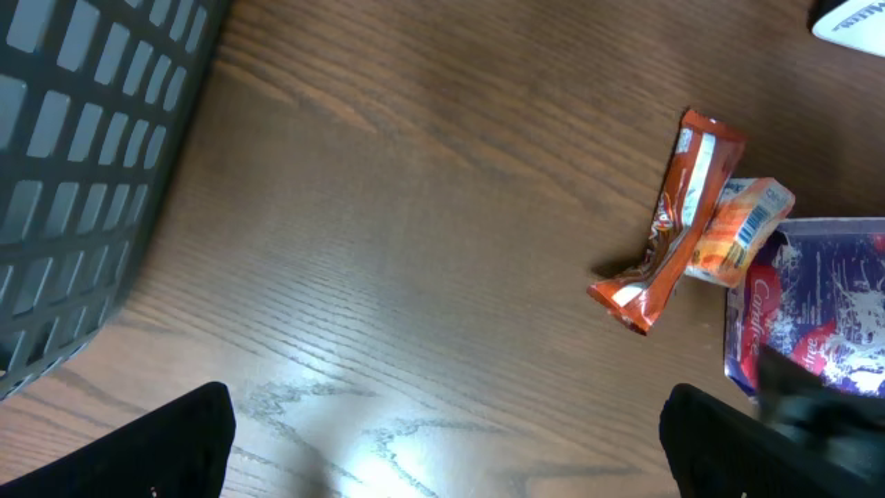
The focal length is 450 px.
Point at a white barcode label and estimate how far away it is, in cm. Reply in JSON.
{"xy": [761, 215], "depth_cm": 29.6}
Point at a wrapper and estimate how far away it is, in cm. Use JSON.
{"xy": [806, 302], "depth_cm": 29.9}
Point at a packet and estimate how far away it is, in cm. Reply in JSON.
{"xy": [634, 295], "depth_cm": 31.3}
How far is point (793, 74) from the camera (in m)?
0.34
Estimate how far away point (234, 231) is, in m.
0.32
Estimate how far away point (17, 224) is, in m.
0.17
